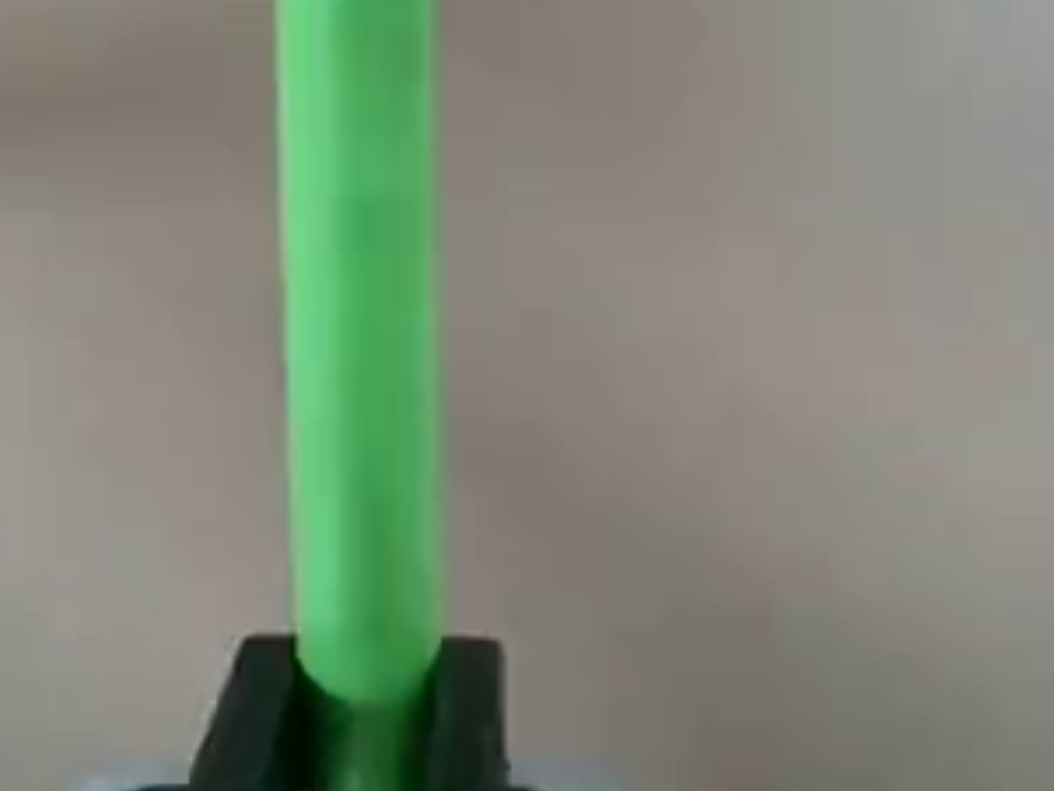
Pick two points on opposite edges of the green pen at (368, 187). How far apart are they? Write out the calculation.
Actual size ≈ 1.5 cm
Edge pixels: (281, 189), (432, 187)
Apparent size = √((432 − 281)² + (189 − 187)²) = 151 px
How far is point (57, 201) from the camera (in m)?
0.499
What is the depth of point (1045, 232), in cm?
46.5
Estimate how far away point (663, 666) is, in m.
0.451
